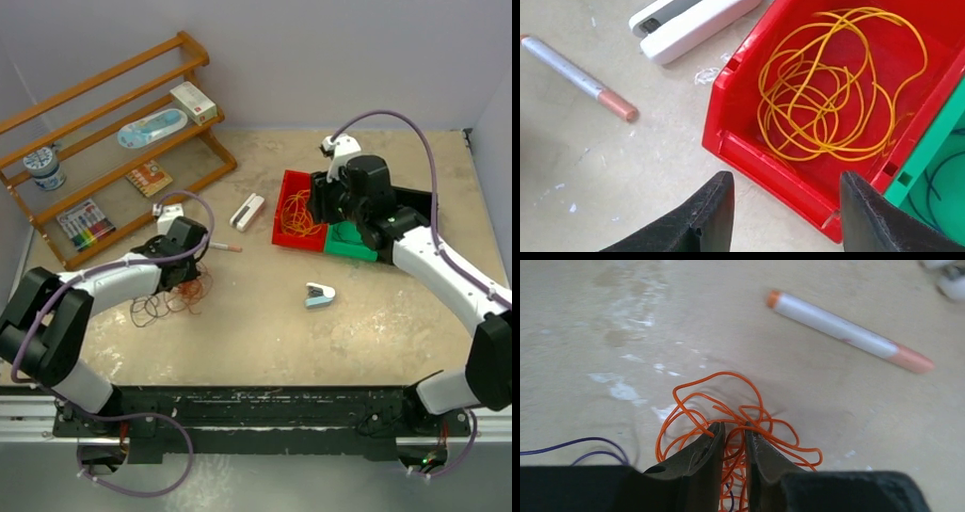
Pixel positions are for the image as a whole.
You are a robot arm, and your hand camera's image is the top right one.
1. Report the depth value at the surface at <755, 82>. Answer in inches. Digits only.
11.6
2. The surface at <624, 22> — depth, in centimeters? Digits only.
37.8
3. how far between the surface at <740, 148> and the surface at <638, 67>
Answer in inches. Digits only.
5.1
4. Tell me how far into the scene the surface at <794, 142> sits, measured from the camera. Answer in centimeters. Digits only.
31.8
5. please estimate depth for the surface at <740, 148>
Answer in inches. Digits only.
11.6
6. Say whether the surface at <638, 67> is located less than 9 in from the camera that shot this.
nope
